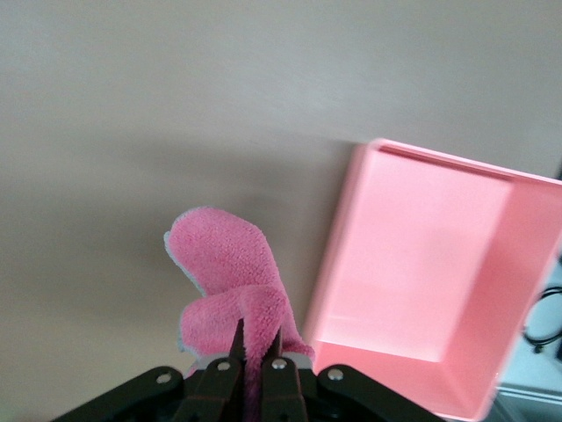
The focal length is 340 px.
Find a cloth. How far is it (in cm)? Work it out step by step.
Location: (231, 294)
Opposite edges: (180, 325), (282, 283)
Span in pixels = √((282 - 180)² + (325 - 283)²) = 110 px
Physical span ≈ 5.5 cm
Depth = focal length · physical span / span in pixels = 340 · 5.5 / 110 = 17.0 cm
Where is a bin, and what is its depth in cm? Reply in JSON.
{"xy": [412, 264], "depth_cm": 49.0}
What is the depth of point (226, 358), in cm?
12.2
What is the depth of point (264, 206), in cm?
46.4
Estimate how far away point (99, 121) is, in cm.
43.2
